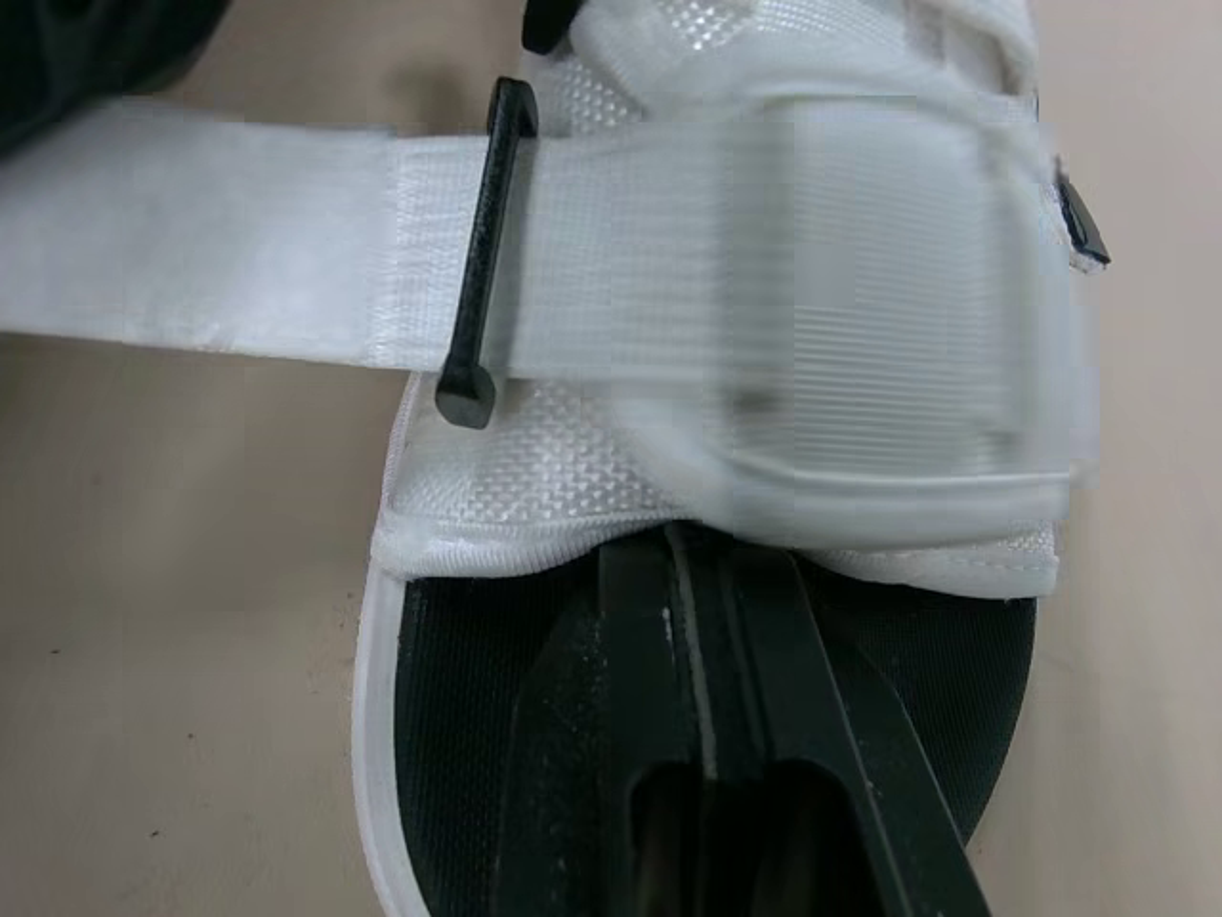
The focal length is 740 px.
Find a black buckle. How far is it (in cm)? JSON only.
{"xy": [464, 400], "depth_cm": 7.2}
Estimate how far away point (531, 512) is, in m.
0.08
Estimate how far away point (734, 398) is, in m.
0.07
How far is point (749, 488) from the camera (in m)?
0.07
